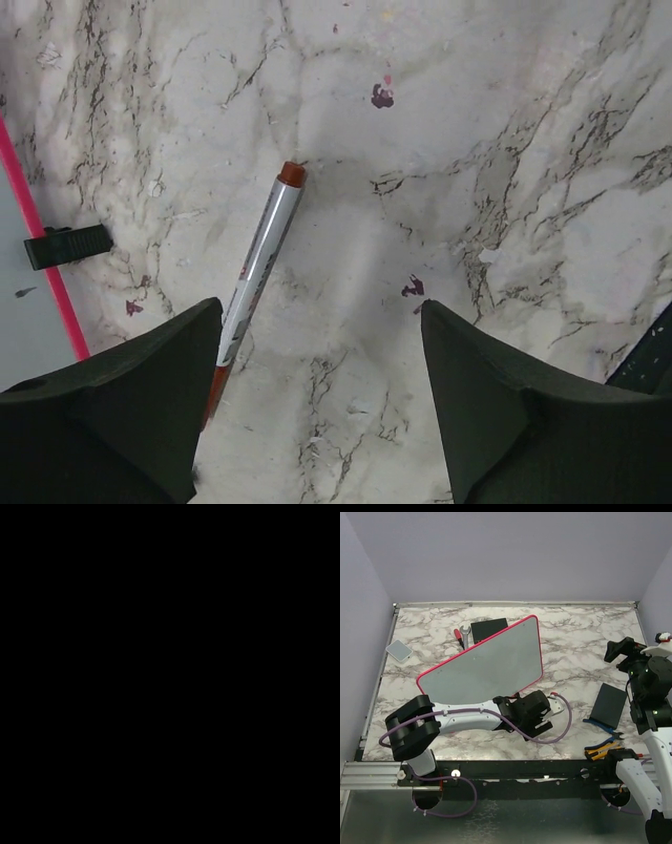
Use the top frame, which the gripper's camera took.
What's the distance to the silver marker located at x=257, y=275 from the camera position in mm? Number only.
185
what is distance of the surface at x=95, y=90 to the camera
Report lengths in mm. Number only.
173
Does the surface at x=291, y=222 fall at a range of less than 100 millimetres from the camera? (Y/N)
N
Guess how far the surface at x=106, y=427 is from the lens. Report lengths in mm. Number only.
75
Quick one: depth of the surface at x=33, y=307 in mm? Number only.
172
